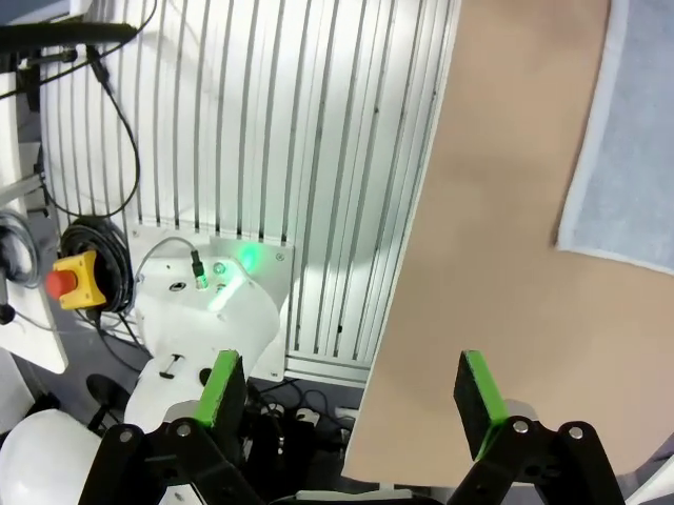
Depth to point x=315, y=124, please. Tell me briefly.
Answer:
Close to 410 mm.
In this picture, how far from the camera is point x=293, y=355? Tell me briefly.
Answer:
Maybe 572 mm.
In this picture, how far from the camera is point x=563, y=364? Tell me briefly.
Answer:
Estimated at 370 mm.
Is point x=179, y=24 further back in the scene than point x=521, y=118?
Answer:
Yes.
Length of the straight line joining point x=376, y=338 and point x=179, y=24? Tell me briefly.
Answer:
Around 494 mm.
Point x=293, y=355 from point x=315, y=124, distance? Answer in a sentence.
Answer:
I get 342 mm.
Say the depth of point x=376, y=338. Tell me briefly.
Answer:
541 mm, roughly.
